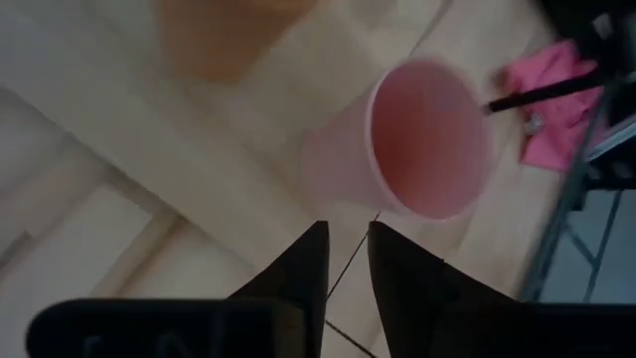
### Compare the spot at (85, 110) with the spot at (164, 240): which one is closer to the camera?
spot at (85, 110)

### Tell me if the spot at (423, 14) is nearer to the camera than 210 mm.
no

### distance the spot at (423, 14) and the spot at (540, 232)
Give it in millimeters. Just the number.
341

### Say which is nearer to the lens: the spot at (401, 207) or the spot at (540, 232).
spot at (401, 207)

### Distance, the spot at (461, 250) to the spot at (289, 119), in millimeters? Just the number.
267

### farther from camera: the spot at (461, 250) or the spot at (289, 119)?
spot at (461, 250)

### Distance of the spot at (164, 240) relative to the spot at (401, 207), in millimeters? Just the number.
180

